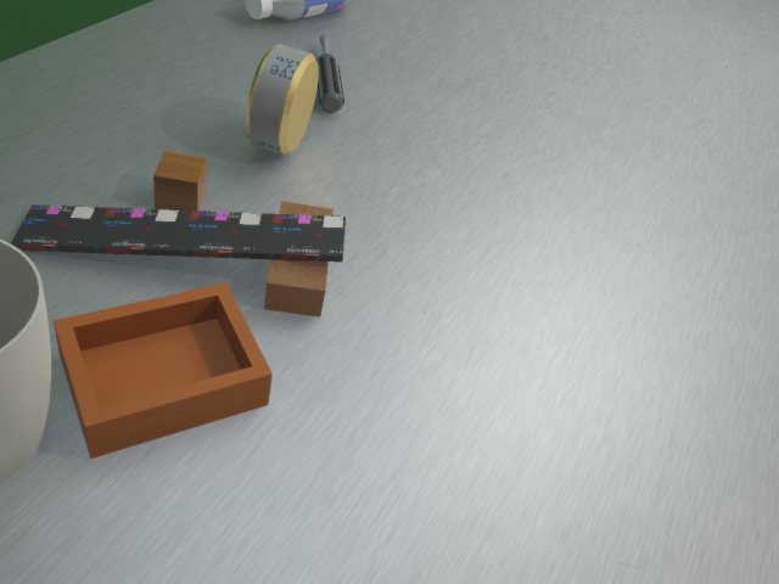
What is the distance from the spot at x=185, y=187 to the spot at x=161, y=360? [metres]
0.149m
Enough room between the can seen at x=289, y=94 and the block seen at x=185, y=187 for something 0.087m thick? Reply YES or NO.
NO
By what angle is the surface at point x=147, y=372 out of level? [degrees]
0 degrees
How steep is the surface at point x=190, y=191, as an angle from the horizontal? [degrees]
90 degrees
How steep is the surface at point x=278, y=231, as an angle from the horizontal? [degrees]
9 degrees
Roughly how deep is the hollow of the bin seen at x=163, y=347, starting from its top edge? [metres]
0.022m
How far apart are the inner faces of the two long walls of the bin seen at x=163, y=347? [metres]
0.060m
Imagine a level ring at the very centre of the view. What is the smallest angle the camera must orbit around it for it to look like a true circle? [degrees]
46 degrees
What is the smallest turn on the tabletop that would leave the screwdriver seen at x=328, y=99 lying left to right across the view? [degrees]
83 degrees
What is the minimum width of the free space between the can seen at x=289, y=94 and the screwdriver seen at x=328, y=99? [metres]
0.029m
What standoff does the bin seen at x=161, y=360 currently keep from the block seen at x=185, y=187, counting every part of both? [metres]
0.102m
